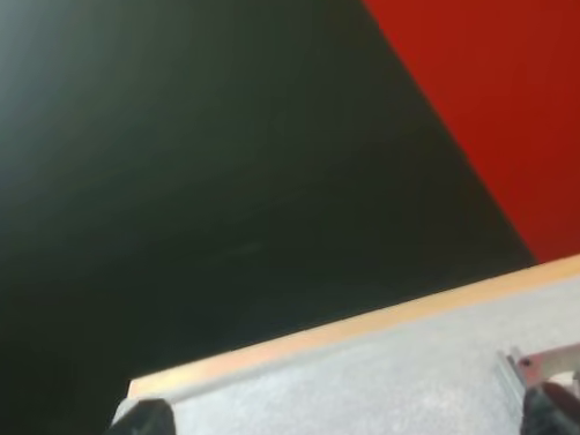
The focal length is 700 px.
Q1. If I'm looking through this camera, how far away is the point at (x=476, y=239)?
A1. Its depth is about 116.6 cm.

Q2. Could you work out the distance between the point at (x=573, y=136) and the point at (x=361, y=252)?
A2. 38.3 cm or so.

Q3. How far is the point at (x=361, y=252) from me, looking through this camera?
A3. Approximately 116.7 cm.

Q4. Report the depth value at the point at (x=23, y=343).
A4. It's about 121.7 cm away.

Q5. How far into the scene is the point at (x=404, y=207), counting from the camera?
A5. 113.7 cm, roughly.

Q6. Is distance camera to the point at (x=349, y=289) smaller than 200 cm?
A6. Yep.

